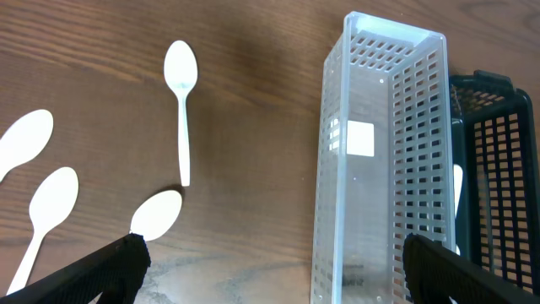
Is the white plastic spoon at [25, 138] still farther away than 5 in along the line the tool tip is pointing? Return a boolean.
true

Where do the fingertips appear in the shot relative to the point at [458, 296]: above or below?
above

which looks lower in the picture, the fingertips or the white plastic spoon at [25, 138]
the fingertips

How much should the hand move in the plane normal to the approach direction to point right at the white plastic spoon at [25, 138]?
left: 10.1 in, then down: 1.5 in

